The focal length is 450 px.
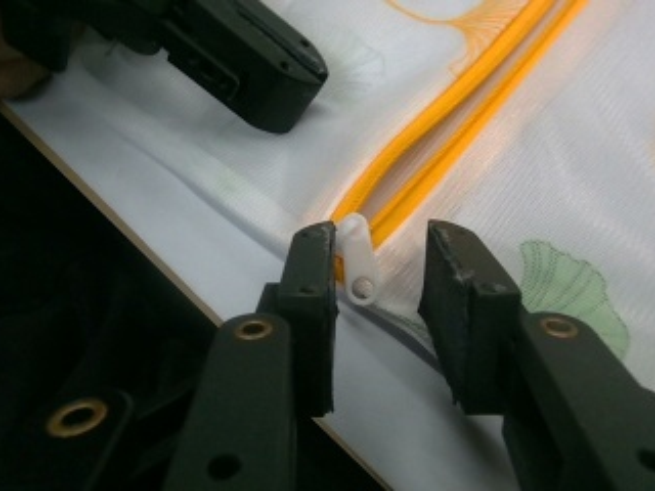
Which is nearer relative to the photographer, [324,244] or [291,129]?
[324,244]

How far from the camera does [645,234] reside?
10.4 centimetres

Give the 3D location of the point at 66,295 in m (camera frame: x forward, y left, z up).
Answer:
(0.221, 0.125, -0.024)

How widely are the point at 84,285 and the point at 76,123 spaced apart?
0.286 feet

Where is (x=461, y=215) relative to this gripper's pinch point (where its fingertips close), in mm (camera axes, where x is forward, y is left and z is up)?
(5, -20, 14)

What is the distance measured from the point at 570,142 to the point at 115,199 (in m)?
0.14

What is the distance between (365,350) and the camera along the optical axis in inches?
4.35

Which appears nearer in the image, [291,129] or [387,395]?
[387,395]

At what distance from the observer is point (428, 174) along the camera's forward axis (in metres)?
0.12

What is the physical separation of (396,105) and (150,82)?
0.09 meters

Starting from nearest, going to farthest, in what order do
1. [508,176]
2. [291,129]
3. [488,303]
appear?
[488,303], [508,176], [291,129]

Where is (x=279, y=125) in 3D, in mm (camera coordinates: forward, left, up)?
(137, 14, 37)

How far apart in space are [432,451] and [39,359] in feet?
0.60

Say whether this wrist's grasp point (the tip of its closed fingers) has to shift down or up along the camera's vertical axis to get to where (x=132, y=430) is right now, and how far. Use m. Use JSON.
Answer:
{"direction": "down", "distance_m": 0.018}

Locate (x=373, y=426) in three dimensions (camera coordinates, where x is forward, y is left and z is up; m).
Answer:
(0.104, -0.011, -0.043)

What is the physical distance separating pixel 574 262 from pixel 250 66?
98 millimetres

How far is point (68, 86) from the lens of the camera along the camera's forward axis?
17.8 centimetres

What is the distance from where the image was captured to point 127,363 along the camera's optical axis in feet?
0.67

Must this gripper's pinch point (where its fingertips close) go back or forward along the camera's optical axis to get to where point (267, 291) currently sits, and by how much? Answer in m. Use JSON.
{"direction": "back", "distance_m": 0.025}

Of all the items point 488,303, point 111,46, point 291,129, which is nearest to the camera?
point 488,303

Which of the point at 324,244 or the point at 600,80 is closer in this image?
the point at 324,244

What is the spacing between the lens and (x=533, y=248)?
4.27 inches

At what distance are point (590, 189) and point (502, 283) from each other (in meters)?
0.06

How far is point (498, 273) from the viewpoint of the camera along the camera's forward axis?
73 millimetres

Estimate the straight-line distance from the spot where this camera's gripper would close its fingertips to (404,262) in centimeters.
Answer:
0.9

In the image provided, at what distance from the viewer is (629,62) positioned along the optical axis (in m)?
0.12

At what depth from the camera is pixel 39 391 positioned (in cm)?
19.5
